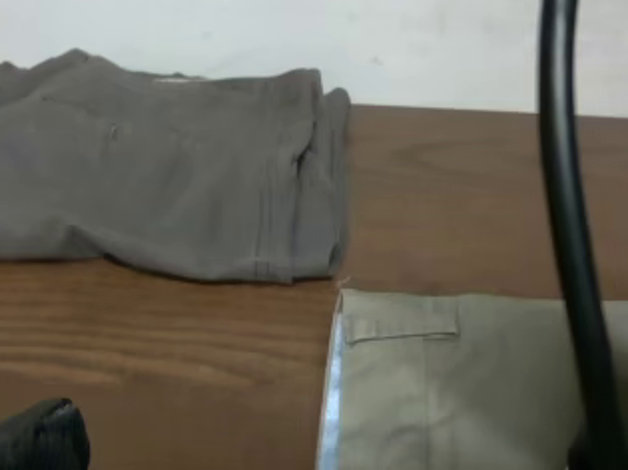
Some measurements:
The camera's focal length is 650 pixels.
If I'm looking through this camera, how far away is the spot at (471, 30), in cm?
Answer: 55.3
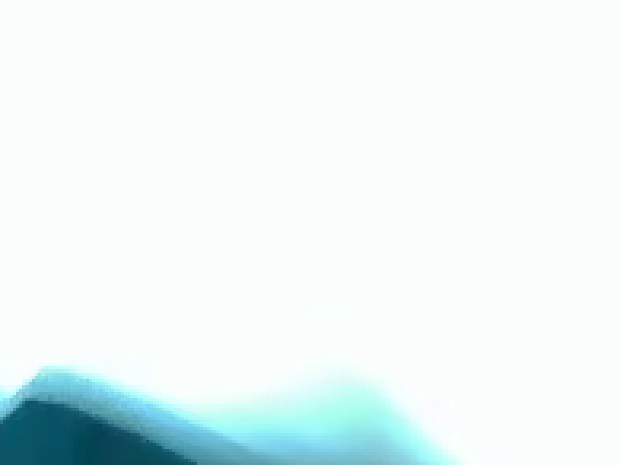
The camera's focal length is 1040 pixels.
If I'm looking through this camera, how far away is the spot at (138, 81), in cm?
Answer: 29.0
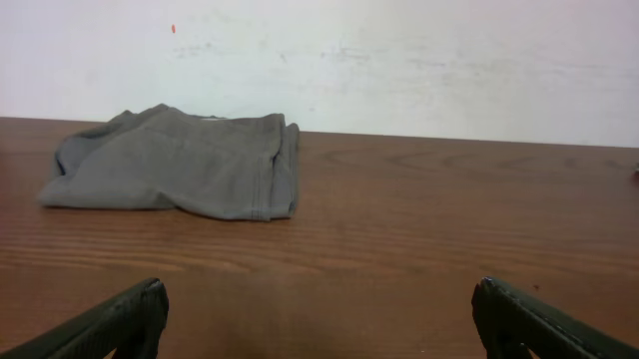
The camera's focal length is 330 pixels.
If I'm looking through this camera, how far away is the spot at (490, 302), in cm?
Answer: 8.7
